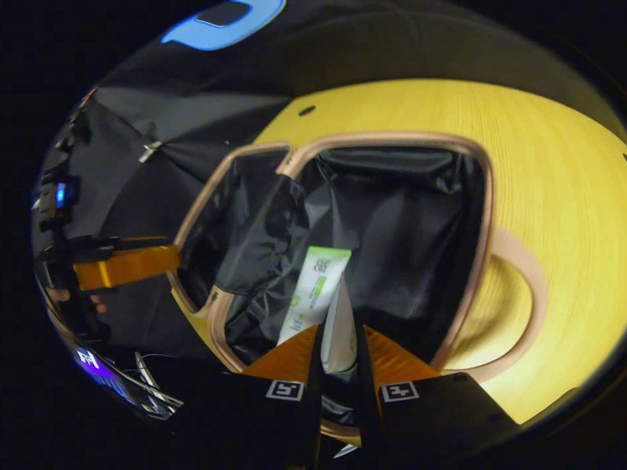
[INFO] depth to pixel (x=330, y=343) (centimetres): 9.6
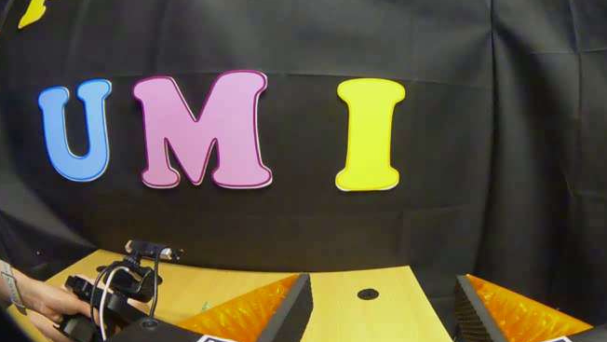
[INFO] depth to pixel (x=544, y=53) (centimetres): 48.8
